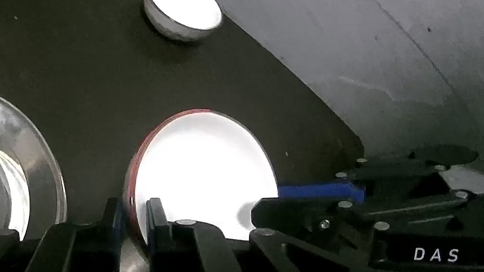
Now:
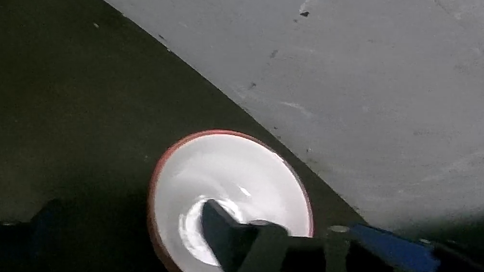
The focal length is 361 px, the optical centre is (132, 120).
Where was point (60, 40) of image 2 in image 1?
out of view
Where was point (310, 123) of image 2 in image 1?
out of view
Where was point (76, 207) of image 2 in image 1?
[105, 5]
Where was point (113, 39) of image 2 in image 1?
out of view
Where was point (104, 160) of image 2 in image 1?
out of view
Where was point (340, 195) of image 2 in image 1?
[243, 32]
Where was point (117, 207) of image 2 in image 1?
[125, 8]
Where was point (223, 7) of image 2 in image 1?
out of view
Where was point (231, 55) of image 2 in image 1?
out of view
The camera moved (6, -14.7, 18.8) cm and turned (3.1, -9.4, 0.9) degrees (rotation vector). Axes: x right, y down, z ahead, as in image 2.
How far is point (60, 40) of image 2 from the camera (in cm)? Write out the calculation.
Same point in image 1: out of view, so can't triangulate
Depth by eye ≈ 25.2 cm
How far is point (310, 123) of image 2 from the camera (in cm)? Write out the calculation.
Same point in image 1: out of view, so can't triangulate
Depth by eye ≈ 22.0 cm
